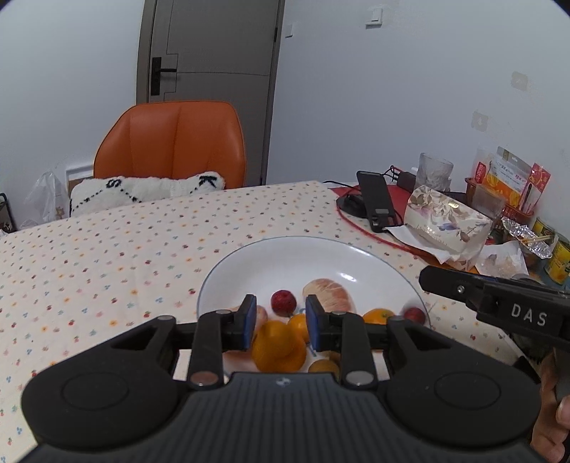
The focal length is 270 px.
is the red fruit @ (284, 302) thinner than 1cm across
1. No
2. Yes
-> 1
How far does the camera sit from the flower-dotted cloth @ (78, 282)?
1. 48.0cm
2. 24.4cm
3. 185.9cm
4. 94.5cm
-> 2
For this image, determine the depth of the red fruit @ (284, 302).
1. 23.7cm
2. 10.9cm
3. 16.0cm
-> 1
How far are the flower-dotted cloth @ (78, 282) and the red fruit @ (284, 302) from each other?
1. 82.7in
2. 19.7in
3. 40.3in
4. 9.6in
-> 4
